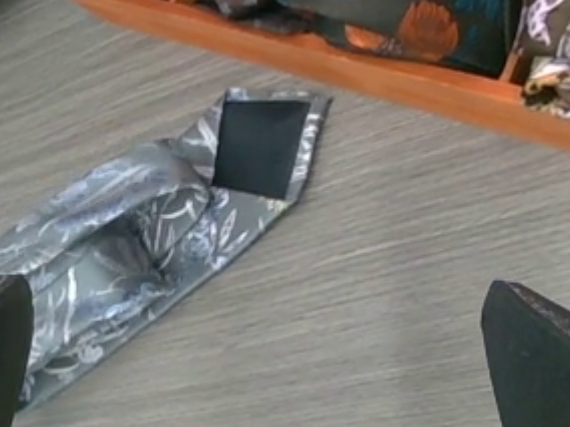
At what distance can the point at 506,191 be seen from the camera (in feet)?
1.05

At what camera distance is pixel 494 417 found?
30.3 cm

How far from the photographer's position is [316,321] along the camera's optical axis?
1.141 ft

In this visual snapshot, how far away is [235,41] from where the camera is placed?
36.6 cm

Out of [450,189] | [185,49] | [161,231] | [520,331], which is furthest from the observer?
[185,49]

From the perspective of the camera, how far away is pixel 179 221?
382 millimetres

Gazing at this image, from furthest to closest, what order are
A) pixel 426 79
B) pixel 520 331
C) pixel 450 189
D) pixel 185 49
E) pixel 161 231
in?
1. pixel 185 49
2. pixel 161 231
3. pixel 450 189
4. pixel 426 79
5. pixel 520 331

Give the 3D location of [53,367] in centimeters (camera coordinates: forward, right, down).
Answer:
(41.2, -12.2, 8.1)

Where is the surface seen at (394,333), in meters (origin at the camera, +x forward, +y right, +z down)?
(0.329, 0.045, 0.050)

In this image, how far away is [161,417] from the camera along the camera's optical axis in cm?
37.4

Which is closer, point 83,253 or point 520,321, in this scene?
point 520,321

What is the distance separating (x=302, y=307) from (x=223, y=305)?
0.136 ft

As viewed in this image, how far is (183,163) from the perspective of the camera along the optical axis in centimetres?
38.1

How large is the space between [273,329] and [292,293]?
0.02 metres

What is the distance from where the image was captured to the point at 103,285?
391 mm

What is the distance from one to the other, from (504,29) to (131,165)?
0.19 meters

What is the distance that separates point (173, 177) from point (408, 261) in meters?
0.12

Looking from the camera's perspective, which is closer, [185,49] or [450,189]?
[450,189]

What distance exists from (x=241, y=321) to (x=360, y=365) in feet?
0.21

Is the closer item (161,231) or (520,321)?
(520,321)

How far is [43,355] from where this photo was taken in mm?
406

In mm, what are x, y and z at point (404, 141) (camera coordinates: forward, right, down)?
(348, 53, -32)

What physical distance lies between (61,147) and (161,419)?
0.17 m
